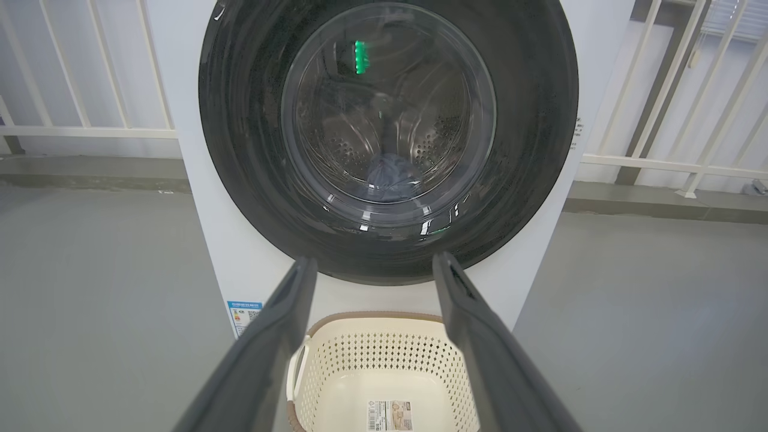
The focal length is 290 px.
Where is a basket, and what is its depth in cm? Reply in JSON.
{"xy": [377, 360], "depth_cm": 57.1}
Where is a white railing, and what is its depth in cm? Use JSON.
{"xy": [84, 131], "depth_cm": 107.5}
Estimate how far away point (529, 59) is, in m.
0.336
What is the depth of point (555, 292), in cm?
81.3
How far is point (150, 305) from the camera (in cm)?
69.6
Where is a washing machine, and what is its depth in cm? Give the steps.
Position in the image: (382, 119)
Endpoints: (186, 167), (576, 167)
Span in the image = 576 - 186 = 390 px
Physical span ≈ 58.3 cm
Depth = focal length · physical span / span in the image = 290 · 58.3 / 390 = 43.4 cm
